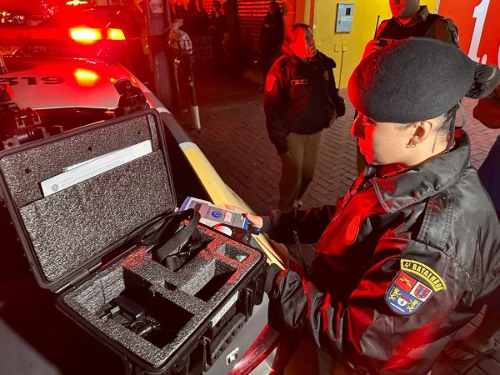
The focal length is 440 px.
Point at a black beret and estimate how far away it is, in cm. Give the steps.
Pixel: (412, 81)
Edge pixels: (350, 94), (475, 66)
Size in pixels = sqrt((475 - 350)**2 + (94 - 66)**2) = 128 px
Actual size ~ 26.9 cm
Distance = focal length * actual size / size in pixels = 440 * 26.9 / 128 = 92.5 cm
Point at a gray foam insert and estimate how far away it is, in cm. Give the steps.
Pixel: (164, 293)
Edge pixels: (84, 318), (261, 257)
Size in pixels = sqrt((261 - 84)**2 + (318 - 257)**2) = 187 px
Actual size ~ 42.5 cm
Distance = focal length * actual size / size in pixels = 440 * 42.5 / 187 = 100.0 cm
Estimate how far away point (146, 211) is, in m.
1.166
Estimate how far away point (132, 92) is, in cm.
115.5
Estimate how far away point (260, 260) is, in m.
1.038
